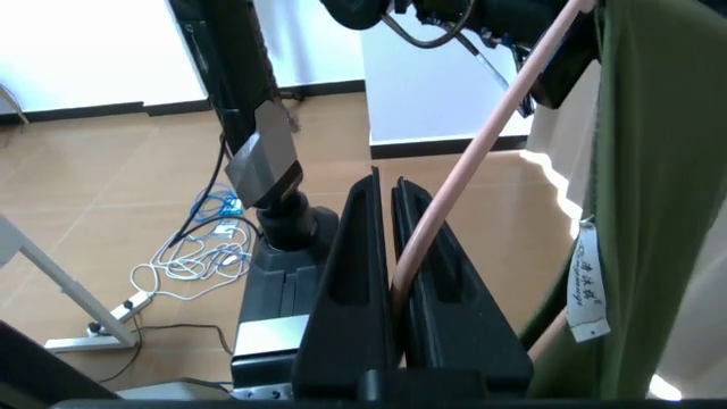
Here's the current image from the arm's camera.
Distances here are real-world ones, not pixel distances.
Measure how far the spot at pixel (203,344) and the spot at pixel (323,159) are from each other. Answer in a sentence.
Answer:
The distance separating the spot at pixel (203,344) and the spot at pixel (323,159) is roughly 1.09 meters.
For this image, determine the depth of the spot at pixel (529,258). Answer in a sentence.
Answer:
By my estimate, the spot at pixel (529,258) is 1.31 meters from the camera.
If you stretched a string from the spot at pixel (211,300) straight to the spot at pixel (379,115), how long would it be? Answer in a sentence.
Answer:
Going straight from the spot at pixel (211,300) to the spot at pixel (379,115) covers 1.12 meters.
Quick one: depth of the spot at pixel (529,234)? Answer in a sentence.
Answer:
The spot at pixel (529,234) sits 1.39 meters from the camera.
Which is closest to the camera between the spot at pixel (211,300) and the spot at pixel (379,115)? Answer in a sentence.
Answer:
In the depth comparison of the spot at pixel (211,300) and the spot at pixel (379,115), the closer one is the spot at pixel (211,300).
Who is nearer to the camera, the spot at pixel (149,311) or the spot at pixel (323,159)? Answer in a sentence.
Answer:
Of the spot at pixel (149,311) and the spot at pixel (323,159), the camera is closer to the spot at pixel (149,311).
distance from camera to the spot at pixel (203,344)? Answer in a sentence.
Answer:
The depth of the spot at pixel (203,344) is 1.27 meters.
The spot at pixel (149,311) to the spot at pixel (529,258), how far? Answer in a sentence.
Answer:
The straight-line distance between the spot at pixel (149,311) and the spot at pixel (529,258) is 1.44 meters.
